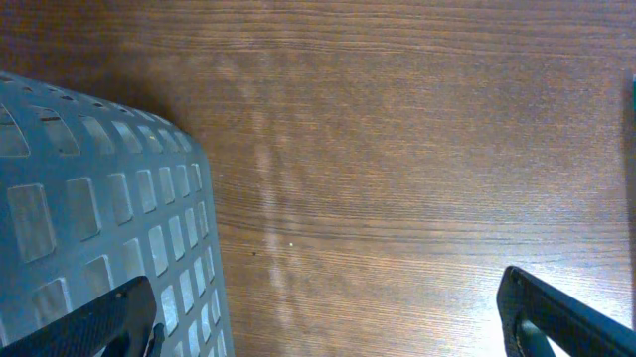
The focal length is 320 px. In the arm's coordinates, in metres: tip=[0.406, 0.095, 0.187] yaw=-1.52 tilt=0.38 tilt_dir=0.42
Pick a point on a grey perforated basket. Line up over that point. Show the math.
Grey perforated basket: at (106, 202)
Spot straight below the gripper: (348, 194)
Gap right in the picture ~ -0.107 m
Gap up in the picture ~ 0.016 m, ignoring height (the point only appears below the landing spot because of the viewpoint)
Picture right, in the arm's axes = (cos(yaw), sin(yaw)) = (cos(-1.52), sin(-1.52)) = (0.051, -0.999)
Picture up, in the arm's axes = (-sin(yaw), cos(yaw)) = (0.999, 0.051)
Move = gap right * picture right + gap up * picture up = -0.107 * (0.051, -0.999) + 0.016 * (0.999, 0.051) = (0.011, 0.108) m
New position = tip + move = (0.406, 0.095) + (0.011, 0.108) = (0.417, 0.203) m
Length of the move = sqrt(0.011**2 + 0.108**2) = 0.109 m
Lined up before moving (within 0.02 m)? 0.109 >= 0.02, so no
